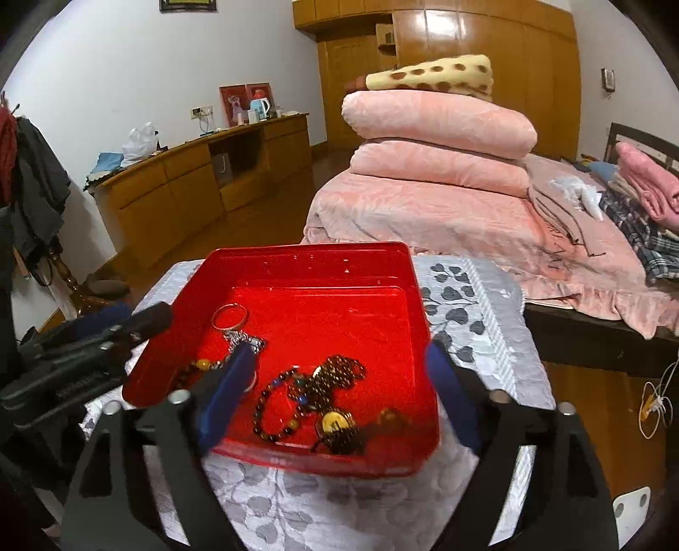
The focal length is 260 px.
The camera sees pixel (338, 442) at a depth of 7 inches.
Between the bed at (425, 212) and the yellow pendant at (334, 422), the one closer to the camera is the yellow pendant.
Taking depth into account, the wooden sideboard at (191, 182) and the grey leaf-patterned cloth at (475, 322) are 69 inches apart.
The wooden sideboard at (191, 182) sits 56 inches from the camera.
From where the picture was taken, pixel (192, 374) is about 9 inches away.
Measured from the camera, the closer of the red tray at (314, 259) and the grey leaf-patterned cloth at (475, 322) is the grey leaf-patterned cloth.
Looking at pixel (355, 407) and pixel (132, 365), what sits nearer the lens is pixel (355, 407).
